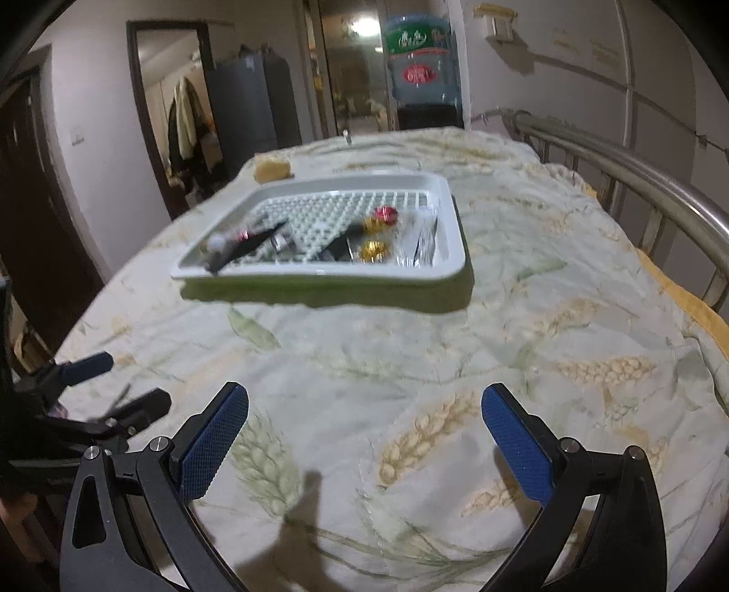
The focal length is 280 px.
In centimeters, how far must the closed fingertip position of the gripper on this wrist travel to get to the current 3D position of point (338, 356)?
6.8

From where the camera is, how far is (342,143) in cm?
65.2

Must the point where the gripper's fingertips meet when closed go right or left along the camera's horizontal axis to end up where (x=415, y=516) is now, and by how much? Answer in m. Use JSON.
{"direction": "right", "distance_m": 0.025}

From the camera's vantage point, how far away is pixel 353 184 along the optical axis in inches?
15.80

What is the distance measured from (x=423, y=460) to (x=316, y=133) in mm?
2759

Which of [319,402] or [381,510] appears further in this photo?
[319,402]

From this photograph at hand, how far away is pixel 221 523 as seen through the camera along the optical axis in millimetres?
106

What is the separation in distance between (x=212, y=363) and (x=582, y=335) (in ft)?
0.963

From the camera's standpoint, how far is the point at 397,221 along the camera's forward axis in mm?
290

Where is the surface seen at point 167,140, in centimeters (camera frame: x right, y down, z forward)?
(-260.6, -218.8, 259.6)

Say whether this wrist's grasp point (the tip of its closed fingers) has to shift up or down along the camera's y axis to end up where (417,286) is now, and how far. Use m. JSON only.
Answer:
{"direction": "up", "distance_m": 0.052}

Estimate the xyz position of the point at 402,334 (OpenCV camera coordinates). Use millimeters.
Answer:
(30, 22, 204)

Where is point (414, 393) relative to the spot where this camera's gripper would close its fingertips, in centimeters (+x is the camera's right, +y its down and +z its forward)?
(3.2, 1.9, 3.6)

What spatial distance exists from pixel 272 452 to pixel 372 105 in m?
2.927

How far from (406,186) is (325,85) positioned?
257.7cm

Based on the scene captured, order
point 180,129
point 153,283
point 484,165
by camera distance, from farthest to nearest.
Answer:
point 180,129
point 484,165
point 153,283

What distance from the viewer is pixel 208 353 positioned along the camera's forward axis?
0.682 ft

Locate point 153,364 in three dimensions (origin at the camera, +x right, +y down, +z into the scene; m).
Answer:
(-0.193, 0.055, 0.202)

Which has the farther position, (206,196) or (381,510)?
(206,196)

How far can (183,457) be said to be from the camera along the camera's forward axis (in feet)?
0.188

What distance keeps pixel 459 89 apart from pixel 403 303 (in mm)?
982

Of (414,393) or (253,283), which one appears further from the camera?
(253,283)

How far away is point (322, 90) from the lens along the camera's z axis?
6.883 feet

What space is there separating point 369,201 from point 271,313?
0.729 ft

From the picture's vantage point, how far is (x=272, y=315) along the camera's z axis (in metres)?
0.234

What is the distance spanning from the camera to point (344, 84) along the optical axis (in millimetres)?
2110

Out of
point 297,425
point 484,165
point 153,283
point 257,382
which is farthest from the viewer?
point 484,165
